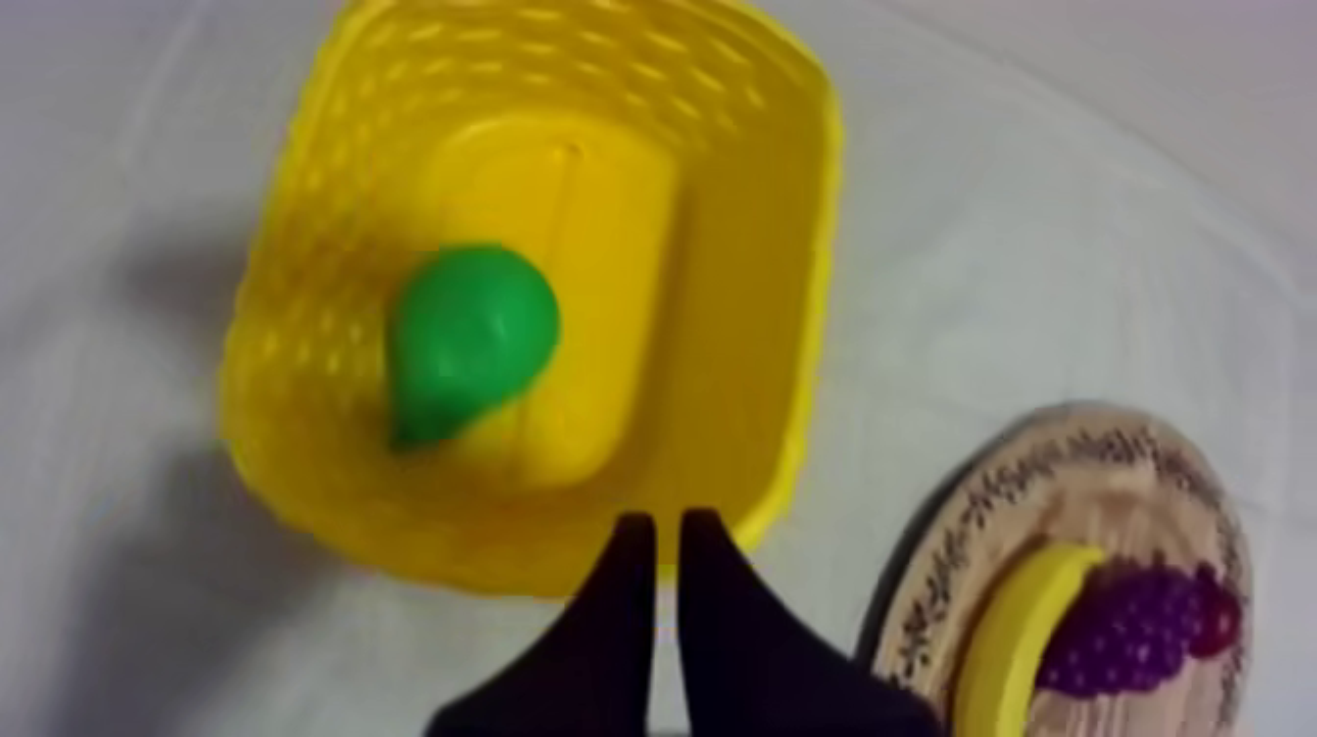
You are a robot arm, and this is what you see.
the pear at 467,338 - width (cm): 7
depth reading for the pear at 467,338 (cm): 28
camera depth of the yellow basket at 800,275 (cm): 26
